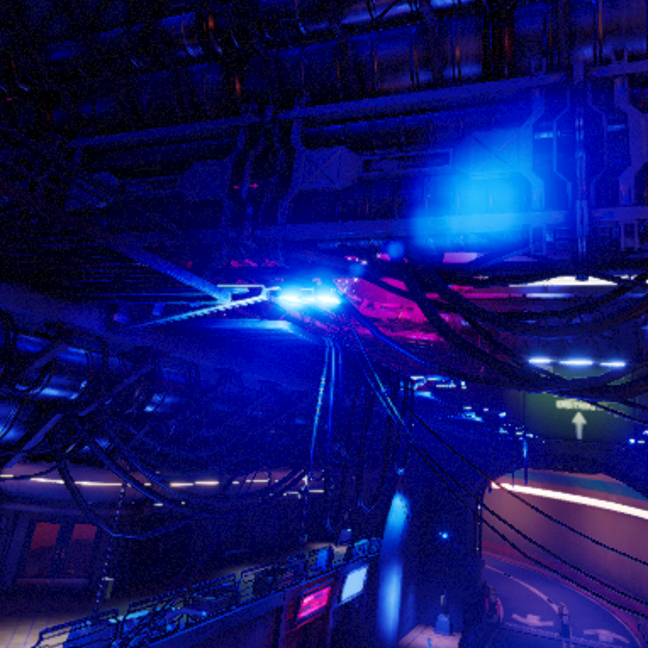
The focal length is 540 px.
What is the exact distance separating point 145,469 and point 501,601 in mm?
46552

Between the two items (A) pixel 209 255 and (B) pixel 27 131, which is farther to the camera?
(B) pixel 27 131

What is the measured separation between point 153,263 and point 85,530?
23.4 metres

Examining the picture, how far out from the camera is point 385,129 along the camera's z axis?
8.62 metres

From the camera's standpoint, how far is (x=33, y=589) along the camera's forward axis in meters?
24.1

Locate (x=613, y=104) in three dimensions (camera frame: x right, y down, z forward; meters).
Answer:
(3.96, -3.02, 6.78)

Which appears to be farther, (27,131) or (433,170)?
(27,131)

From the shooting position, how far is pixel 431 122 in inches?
326

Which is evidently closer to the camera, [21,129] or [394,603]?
[21,129]

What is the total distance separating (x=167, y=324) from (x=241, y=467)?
696 centimetres

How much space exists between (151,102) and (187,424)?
6781 mm

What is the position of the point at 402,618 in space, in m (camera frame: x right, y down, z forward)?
(5.18, 18.10, 36.17)

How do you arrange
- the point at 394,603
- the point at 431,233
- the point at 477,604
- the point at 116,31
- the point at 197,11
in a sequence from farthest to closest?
1. the point at 477,604
2. the point at 394,603
3. the point at 116,31
4. the point at 197,11
5. the point at 431,233

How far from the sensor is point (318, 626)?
29868mm

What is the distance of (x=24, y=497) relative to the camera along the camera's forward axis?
2366 cm

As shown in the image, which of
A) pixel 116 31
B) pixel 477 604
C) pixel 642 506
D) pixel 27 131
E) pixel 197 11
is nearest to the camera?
pixel 197 11

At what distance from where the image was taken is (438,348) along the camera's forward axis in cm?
3403

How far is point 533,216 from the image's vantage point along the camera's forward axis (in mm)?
6823

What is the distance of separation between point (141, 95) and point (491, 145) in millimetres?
7511

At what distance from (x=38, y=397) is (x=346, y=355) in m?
4.44

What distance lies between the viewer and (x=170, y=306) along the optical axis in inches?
335

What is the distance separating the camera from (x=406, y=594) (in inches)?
1446

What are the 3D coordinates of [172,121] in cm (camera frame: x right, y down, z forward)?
(-306, -420, 1098)
